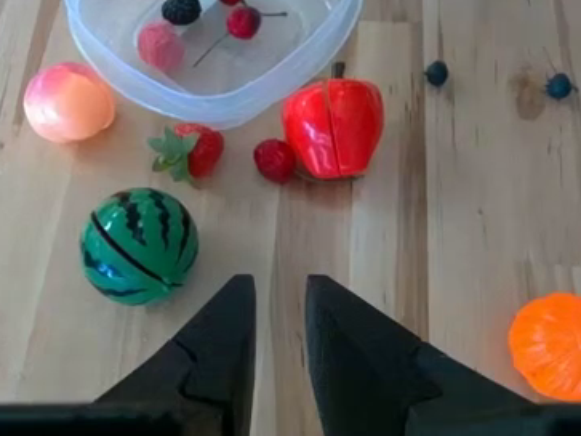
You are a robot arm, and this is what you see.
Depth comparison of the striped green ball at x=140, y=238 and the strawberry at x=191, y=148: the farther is the strawberry.
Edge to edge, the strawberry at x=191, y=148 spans 3.7 cm.
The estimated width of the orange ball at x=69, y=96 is 5.3 cm.
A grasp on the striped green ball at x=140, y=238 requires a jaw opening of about 5.5 cm.
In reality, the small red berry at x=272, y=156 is 2.4 cm wide.
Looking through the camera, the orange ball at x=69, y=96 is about 30.9 cm away.
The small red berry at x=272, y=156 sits 30.6 cm from the camera.
